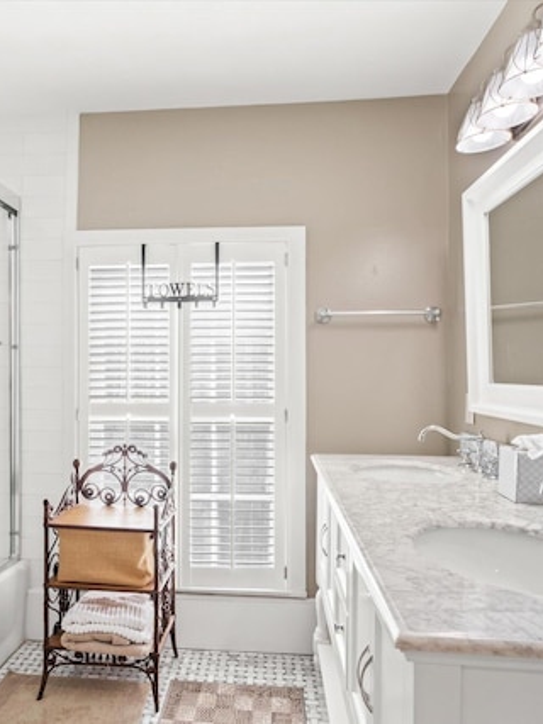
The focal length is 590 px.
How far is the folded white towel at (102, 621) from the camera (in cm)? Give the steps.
Opposite edges: (63, 618), (153, 623)
Physical span ≈ 35.0 cm
Span in the image = √((153 - 63)² + (623 - 618)²) = 90 px
Distance = focal length · physical span / span in the image = 590 · 35.0 / 90 = 229.4 cm
